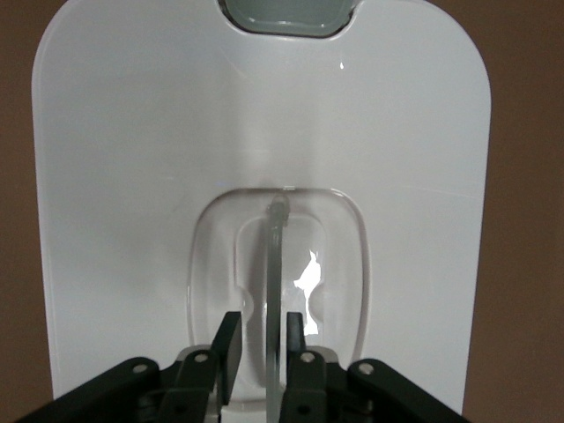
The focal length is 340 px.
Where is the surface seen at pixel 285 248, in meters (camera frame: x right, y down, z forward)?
(0.001, 0.018, 0.181)

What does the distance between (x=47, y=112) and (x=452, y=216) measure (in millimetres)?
212

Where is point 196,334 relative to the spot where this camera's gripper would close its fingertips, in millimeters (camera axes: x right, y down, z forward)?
(-37, 2, 19)

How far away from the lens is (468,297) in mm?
202

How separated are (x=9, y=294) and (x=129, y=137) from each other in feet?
0.330

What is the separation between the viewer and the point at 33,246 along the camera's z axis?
0.166 meters

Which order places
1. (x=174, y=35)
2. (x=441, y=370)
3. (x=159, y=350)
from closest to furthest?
(x=174, y=35) → (x=159, y=350) → (x=441, y=370)

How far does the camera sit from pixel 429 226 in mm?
191

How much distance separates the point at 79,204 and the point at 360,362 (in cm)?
14.5

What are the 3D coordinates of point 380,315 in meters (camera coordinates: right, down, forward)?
(0.055, 0.057, 0.195)

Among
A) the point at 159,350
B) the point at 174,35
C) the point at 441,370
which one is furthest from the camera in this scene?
the point at 441,370

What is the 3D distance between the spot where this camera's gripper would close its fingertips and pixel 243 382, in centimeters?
4.5

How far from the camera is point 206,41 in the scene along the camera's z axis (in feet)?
0.521

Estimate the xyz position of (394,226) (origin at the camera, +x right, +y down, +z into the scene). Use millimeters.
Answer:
(60, 6, 188)

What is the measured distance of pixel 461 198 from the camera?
7.52 inches

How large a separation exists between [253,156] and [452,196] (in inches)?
4.43

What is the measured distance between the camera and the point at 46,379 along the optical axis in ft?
0.588

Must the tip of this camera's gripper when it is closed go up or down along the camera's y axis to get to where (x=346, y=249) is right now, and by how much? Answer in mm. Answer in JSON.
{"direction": "up", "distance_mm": 43}

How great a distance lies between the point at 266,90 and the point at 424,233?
115mm

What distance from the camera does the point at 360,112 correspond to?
174 mm

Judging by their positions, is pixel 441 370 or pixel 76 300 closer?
pixel 76 300

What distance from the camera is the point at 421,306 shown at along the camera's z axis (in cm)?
19.8

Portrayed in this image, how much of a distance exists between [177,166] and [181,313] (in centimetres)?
7.7

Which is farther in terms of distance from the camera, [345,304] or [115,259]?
[345,304]

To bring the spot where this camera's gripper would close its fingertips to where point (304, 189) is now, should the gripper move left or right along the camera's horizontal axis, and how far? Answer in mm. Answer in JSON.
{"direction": "right", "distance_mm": 20}

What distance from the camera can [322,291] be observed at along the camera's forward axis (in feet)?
0.618
